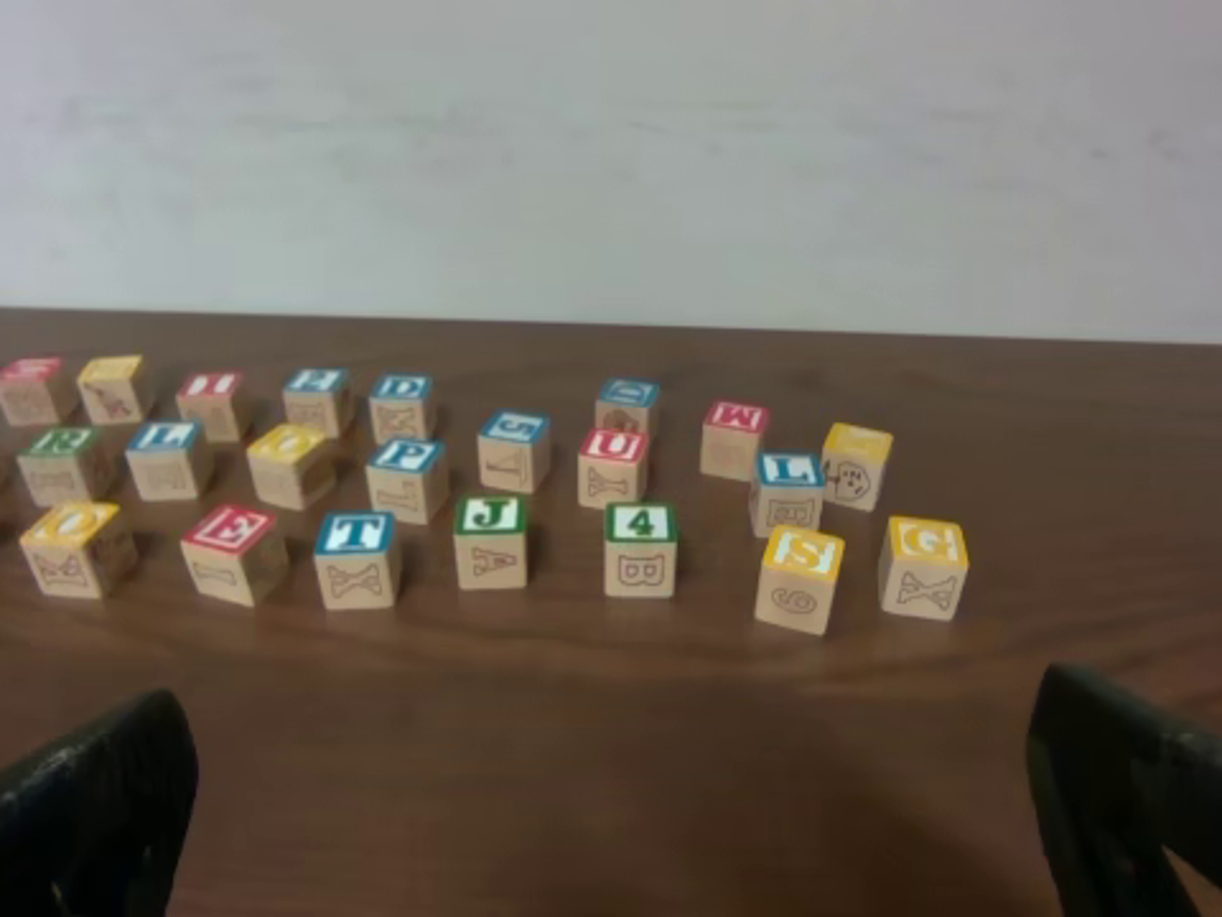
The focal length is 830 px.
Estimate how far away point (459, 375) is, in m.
0.547
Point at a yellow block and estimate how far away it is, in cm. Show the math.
Pixel: (800, 551)
Opposite edges: (769, 544), (841, 560)
Apparent size = sqrt((841 - 769)^2 + (560 - 544)^2) = 74 px
Physical size ≈ 2.9 cm
Depth = focal length * physical size / apparent size = 830 * 2.9 / 74 = 32.5 cm
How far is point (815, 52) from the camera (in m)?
0.517
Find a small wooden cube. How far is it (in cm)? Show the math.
Pixel: (925, 556)
Opposite edges: (917, 614), (930, 521)
Apparent size = sqrt((930 - 917)^2 + (614 - 521)^2) = 94 px
Physical size ≈ 4.0 cm
Depth = focal length * physical size / apparent size = 830 * 4.0 / 94 = 35.3 cm
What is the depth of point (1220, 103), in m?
0.515
